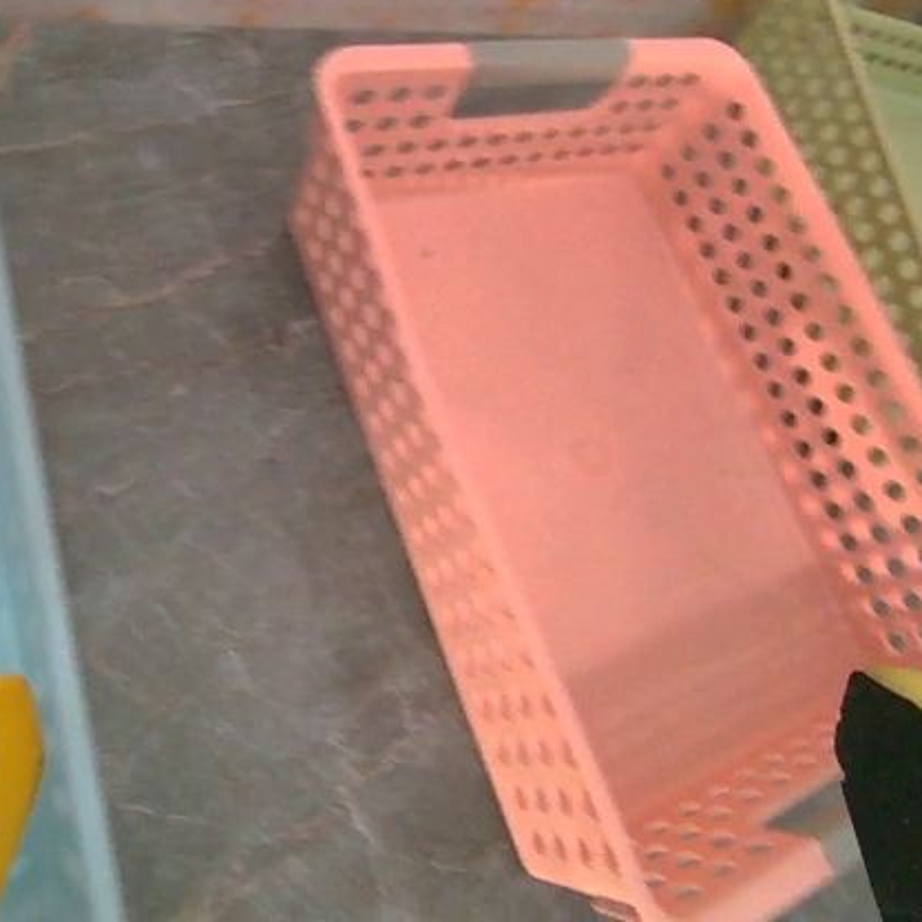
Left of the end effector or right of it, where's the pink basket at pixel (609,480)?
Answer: right
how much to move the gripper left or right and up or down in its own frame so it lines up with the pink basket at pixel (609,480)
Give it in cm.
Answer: 7.5 to the right, 12.2 down
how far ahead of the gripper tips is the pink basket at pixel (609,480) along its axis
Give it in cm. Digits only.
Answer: 24.8
